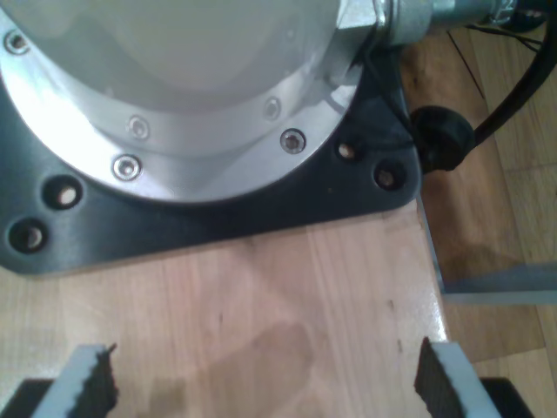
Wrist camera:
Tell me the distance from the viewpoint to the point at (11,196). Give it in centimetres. 17.5 centimetres.
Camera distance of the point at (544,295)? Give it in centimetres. 60.1 centimetres.
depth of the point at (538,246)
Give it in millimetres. 1102 millimetres.
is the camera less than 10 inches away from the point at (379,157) Yes.
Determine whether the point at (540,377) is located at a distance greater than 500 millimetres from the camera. Yes.
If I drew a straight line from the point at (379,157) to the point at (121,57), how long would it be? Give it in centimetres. 12.7 centimetres.
